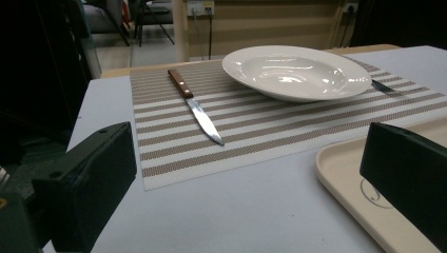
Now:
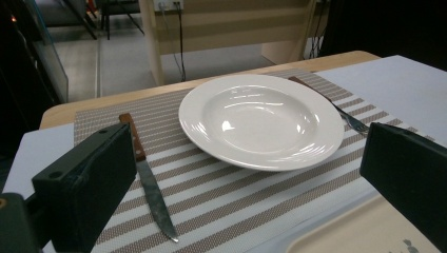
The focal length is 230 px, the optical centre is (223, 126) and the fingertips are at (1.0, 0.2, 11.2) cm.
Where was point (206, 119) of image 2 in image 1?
[245, 72]
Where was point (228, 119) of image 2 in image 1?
[264, 76]
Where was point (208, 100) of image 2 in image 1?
[246, 61]
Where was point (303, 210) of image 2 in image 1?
[333, 136]
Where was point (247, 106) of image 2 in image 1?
[280, 69]
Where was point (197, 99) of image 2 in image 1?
[237, 59]
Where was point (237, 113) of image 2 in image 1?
[272, 71]
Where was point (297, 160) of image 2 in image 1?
[326, 95]
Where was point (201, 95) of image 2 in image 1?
[240, 57]
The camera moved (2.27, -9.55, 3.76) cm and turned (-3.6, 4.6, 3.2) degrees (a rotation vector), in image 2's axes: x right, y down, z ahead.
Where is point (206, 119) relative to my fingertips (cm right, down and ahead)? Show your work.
Same point in image 1: (245, 72)
Lens distortion: small
Corrected for the turn = (245, 72) rotated by (3.6, -4.6, -3.2) degrees = (223, 56)
Shift in y = 56 - 119 = -63 px
Pixels from centre = 56 - 126 = -70 px
Depth = (focal length * move down - pixels from centre * move ahead) / shift = (230 * (-9.55) - (-70) * 3.76) / (-63) = (-2196.5 - (-263.2)) / (-63) = -1933.3 / (-63) = 30.7 cm
Right of the camera = (x - centre x) * depth / focal length = (206 - 223) * 30.7 / 230 = -2.3 cm
Down from the camera = (y - centre y) * depth / focal length = (119 - 126) * 30.7 / 230 = -0.9 cm
From the fingertips = (right, down, depth) - fingertips = (-2.3, -0.9, 30.7) - (1.0, 0.2, 11.2) = (-3.3, -1.1, 19.5) cm
Would closing now pinch that exact spot? no
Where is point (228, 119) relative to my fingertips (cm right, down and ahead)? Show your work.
Same point in image 1: (264, 76)
Lens distortion: small
Corrected for the turn = (264, 76) rotated by (3.6, -4.6, -3.2) degrees = (242, 60)
Shift in y = 60 - 119 = -59 px
Pixels from centre = 60 - 126 = -66 px
Depth = (focal length * move down - pixels from centre * move ahead) / shift = (230 * (-9.55) - (-66) * 3.76) / (-59) = (-2196.5 - (-248.16)) / (-59) = -1948.34 / (-59) = 33.0 cm
Right of the camera = (x - centre x) * depth / focal length = (228 - 223) * 33.0 / 230 = 0.7 cm
Down from the camera = (y - centre y) * depth / focal length = (119 - 126) * 33.0 / 230 = -1.0 cm
From the fingertips = (right, down, depth) - fingertips = (0.7, -1.0, 33.0) - (1.0, 0.2, 11.2) = (-0.3, -1.2, 21.8) cm
Would closing now pinch that exact spot? no
